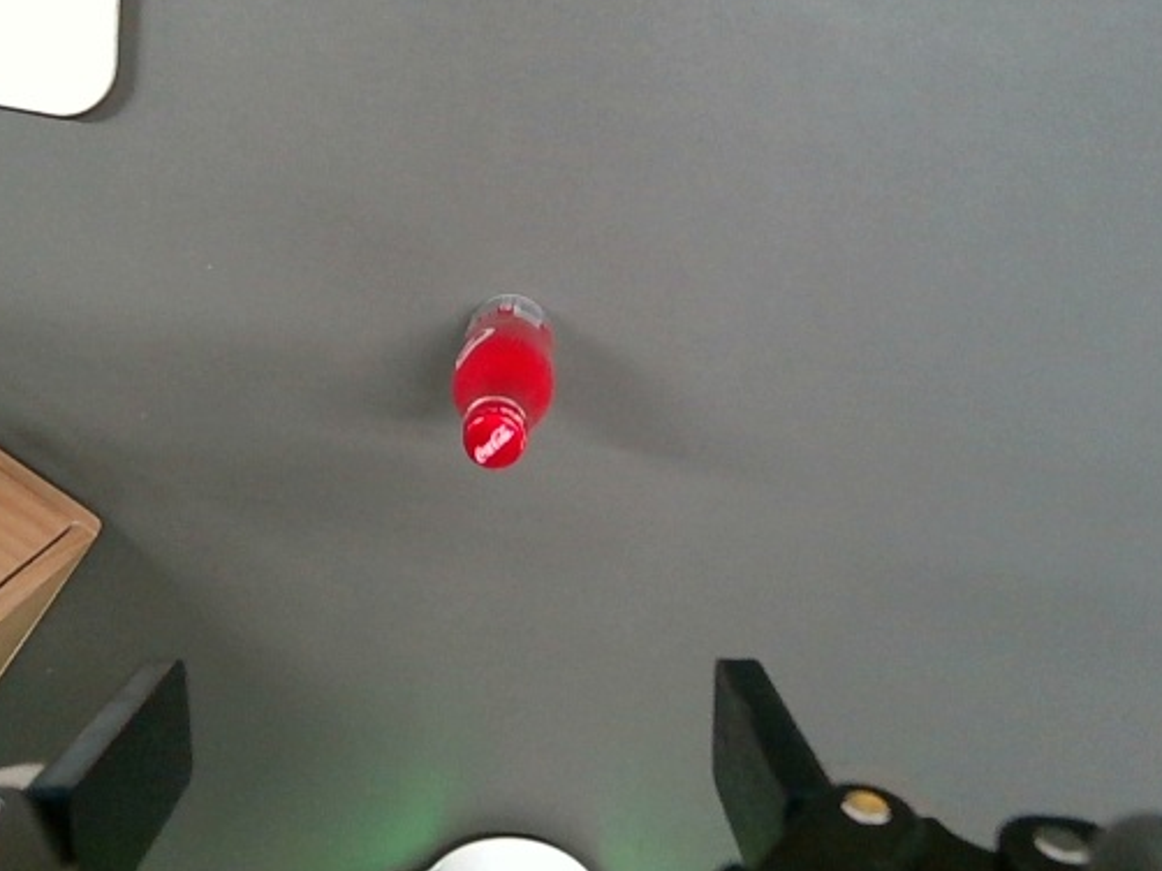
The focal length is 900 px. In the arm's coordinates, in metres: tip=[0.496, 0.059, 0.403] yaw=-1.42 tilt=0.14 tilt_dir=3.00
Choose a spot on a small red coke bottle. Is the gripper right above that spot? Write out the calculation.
Small red coke bottle: at (503, 364)
Where the gripper would land: (510, 284)
Gap right in the image ≈ 0.001 m
Gap up in the image ≈ -0.016 m
Image right, in the arm's axes = (cos(yaw), sin(yaw)) = (cos(-1.42), sin(-1.42)) = (0.150, -0.989)
Image up, in the arm's axes = (-sin(yaw), cos(yaw)) = (0.989, 0.150)
Move = gap right * image right + gap up * image up = 0.001 * (0.150, -0.989) + (-0.016) * (0.989, 0.150) = (-0.016, -0.003) m
Target = tip + move = (0.496, 0.059) + (-0.016, -0.003) = (0.480, 0.056) m
Distance to move = sqrt((-0.016)^2 + (-0.003)^2) = 0.016 m
Lined up (within 0.02 m)? 0.016 < 0.02, so yes
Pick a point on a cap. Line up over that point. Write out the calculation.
Cap: at (494, 429)
Where the gripper would land: (510, 284)
Gap right in the image ≈ -0.002 m
Gap up in the image ≈ -0.031 m
Image right, in the arm's axes = (cos(yaw), sin(yaw)) = (cos(-1.42), sin(-1.42)) = (0.150, -0.989)
Image up, in the arm's axes = (-sin(yaw), cos(yaw)) = (0.989, 0.150)
Move = gap right * image right + gap up * image up = -0.002 * (0.150, -0.989) + (-0.031) * (0.989, 0.150) = (-0.031, -0.003) m
Target = tip + move = (0.496, 0.059) + (-0.031, -0.003) = (0.465, 0.056) m
Distance to move = sqrt((-0.031)^2 + (-0.003)^2) = 0.031 m
Already lined up (within 0.02 m)? 0.031 >= 0.02, so no
